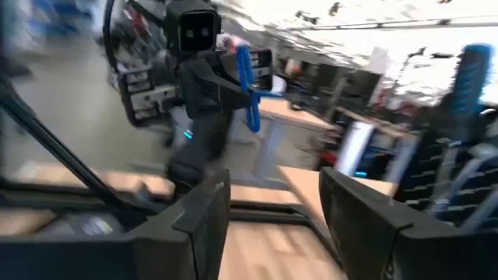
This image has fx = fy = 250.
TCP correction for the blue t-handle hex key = 0.014 m left; 0.036 m up
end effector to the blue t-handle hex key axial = 0.152 m
